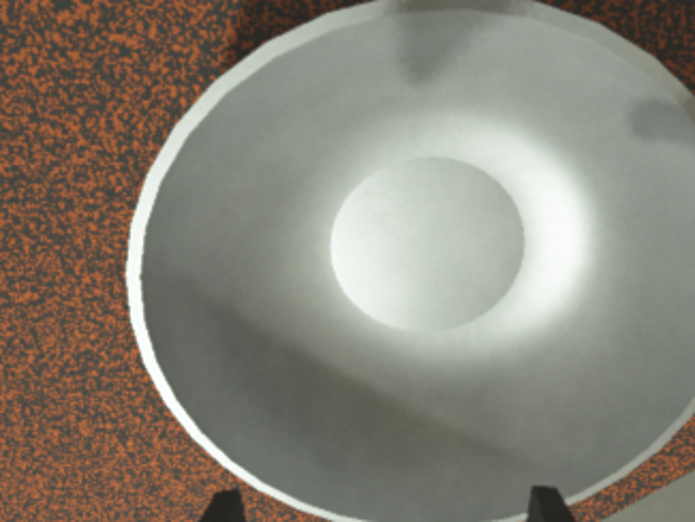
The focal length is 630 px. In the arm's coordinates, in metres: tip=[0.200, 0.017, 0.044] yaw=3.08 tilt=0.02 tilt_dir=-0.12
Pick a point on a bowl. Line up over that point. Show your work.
Bowl: at (439, 262)
Where the gripper would land: (389, 251)
Offset right in the image ≈ 0.016 m
Offset up in the image ≈ -0.004 m
Image right, in the arm's axes = (cos(yaw), sin(yaw)) = (cos(3.08), sin(3.08)) = (-0.998, 0.062)
Image up, in the arm's axes = (-sin(yaw), cos(yaw)) = (-0.062, -0.998)
Move = offset right · image right + offset up · image up = 0.016 · (-0.998, 0.062) + (-0.004) · (-0.062, -0.998) = (-0.016, 0.005) m
Target = tip + move = (0.200, 0.017) + (-0.016, 0.005) = (0.184, 0.022) m
Distance to move = √((-0.016)² + 0.005²) = 0.017 m
Lined up to begin with (within 0.02 m)? 0.017 < 0.02, so yes
